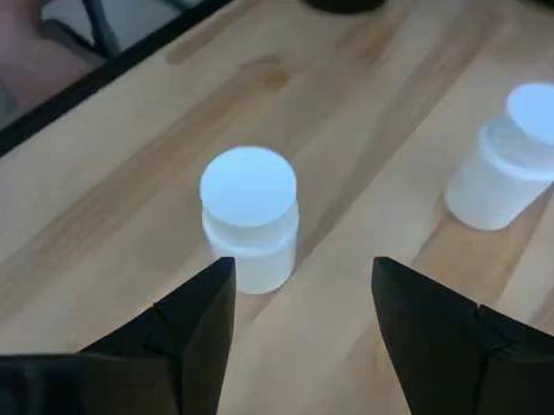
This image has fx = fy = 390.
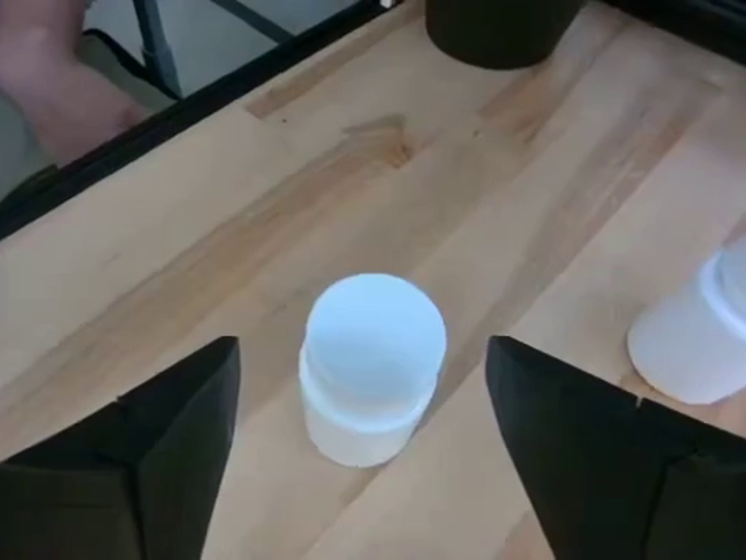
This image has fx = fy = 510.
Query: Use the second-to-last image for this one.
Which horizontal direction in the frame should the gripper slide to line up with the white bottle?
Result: right
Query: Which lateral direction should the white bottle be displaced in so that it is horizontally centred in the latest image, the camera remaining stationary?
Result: left
